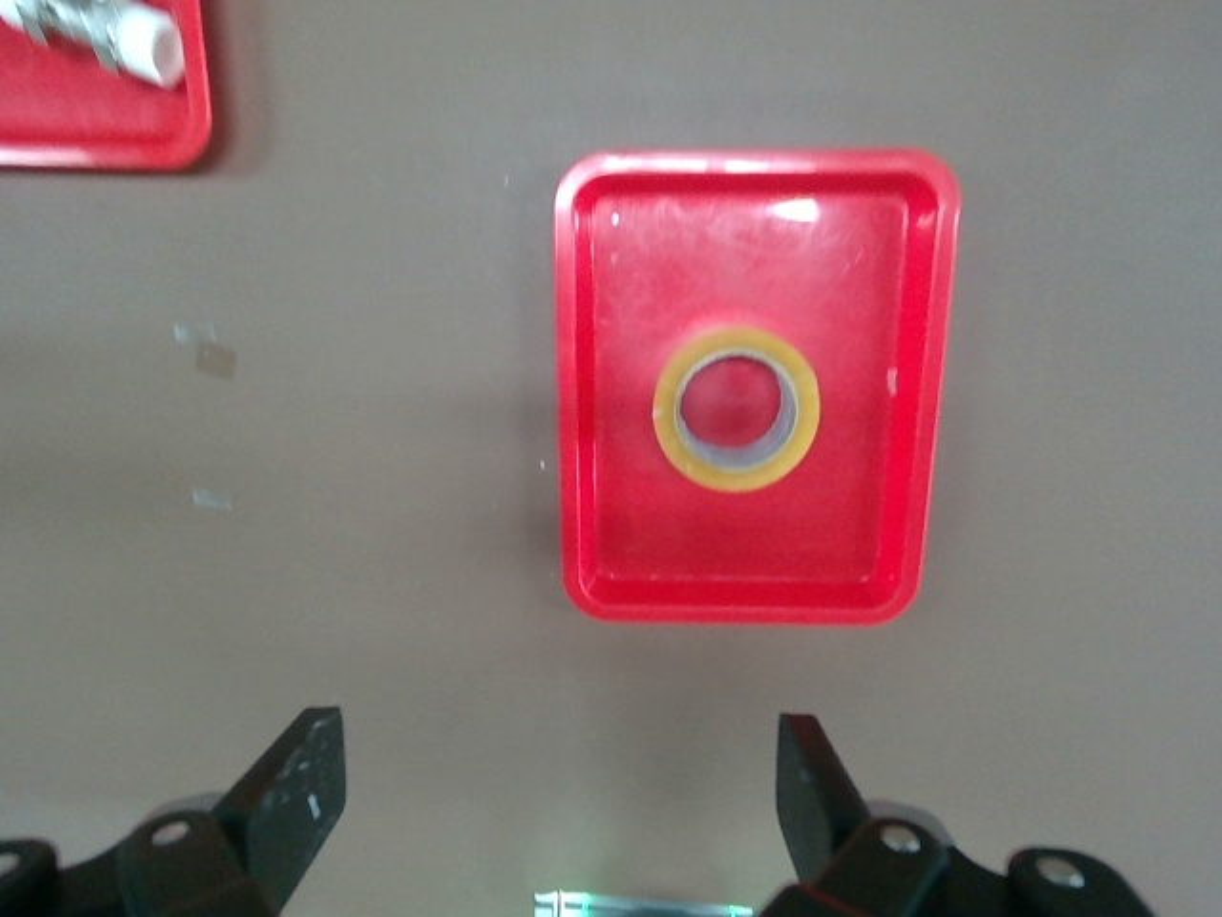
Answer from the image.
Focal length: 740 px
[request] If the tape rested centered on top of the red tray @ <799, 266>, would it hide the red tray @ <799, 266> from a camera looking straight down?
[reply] no
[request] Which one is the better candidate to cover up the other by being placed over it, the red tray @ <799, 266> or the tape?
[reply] the red tray
